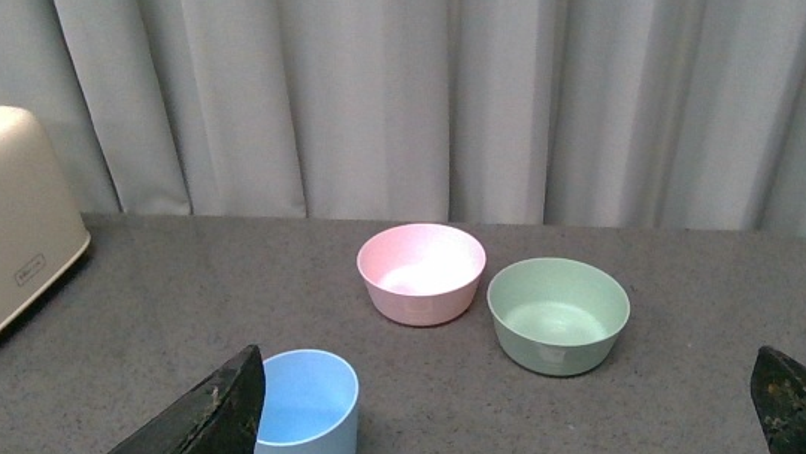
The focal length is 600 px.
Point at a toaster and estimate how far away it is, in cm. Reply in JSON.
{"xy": [26, 227], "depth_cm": 54.6}
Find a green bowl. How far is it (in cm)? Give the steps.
Location: (560, 309)
Opposite edges: (493, 317), (627, 317)
Span in pixels = 627 − 493 = 134 px
True span ≈ 11.4 cm
Depth = focal length × true span / span in pixels = 600 × 11.4 / 134 = 51.0 cm
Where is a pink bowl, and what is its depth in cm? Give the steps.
Location: (421, 269)
Opposite edges: (361, 274), (479, 274)
Span in pixels = 479 − 361 = 118 px
True span ≈ 11.2 cm
Depth = focal length × true span / span in pixels = 600 × 11.2 / 118 = 56.9 cm
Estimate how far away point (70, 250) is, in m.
0.604
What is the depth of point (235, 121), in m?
0.640
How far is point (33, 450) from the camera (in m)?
0.427
